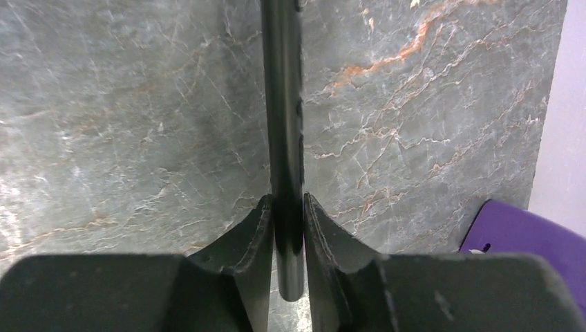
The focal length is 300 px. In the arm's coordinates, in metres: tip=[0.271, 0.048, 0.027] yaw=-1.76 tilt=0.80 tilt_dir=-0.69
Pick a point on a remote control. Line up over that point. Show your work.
Remote control: at (282, 104)
Where the gripper would land: (272, 190)
Offset right in the image ≈ -0.012 m (measured in the arm's xy plane; from this camera angle, the point appears right of the landing spot)
Offset up in the image ≈ 0.048 m
Image right, in the arm's axes = (cos(yaw), sin(yaw)) = (cos(-1.76), sin(-1.76)) = (-0.188, -0.982)
Image up, in the arm's axes = (-sin(yaw), cos(yaw)) = (0.982, -0.188)
Move = offset right × image right + offset up × image up = -0.012 × (-0.188, -0.982) + 0.048 × (0.982, -0.188) = (0.049, 0.003) m
Target = tip + move = (0.271, 0.048) + (0.049, 0.003) = (0.320, 0.051) m
Length of the move = √(0.049² + 0.003²) = 0.049 m
Lined up before the move (within 0.02 m)? 0.049 ≥ 0.02, so no
